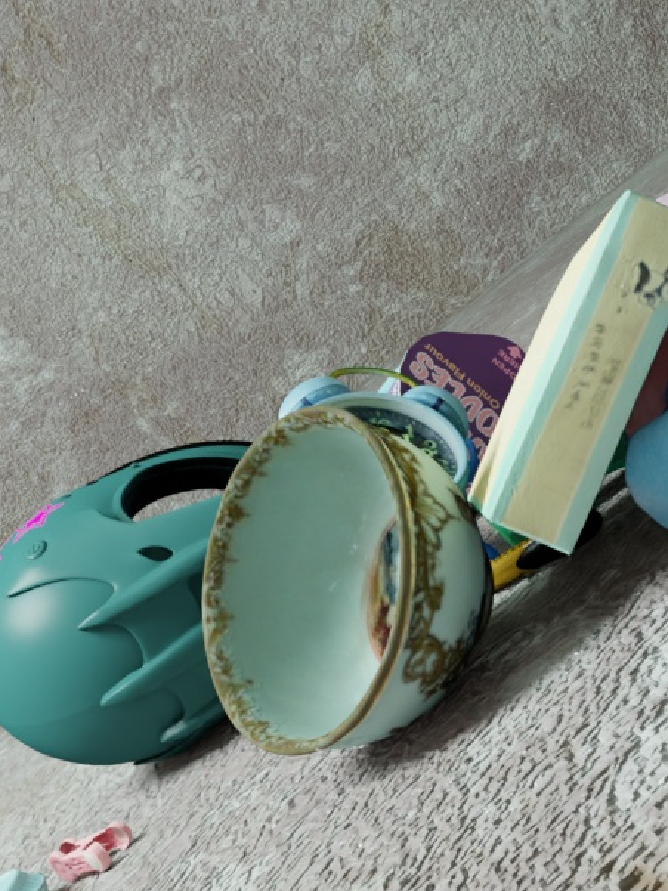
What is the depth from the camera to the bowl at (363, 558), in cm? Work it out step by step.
Edges: (332, 406), (332, 750)
Real span parallel to the image plane ≈ 16.2 cm
Span in pixels = 750 - 406 = 344 px
Focal length ≈ 1360 px
Distance from the camera = focal length · real span / span in pixels = 1360 · 16.2 / 344 = 64.0 cm
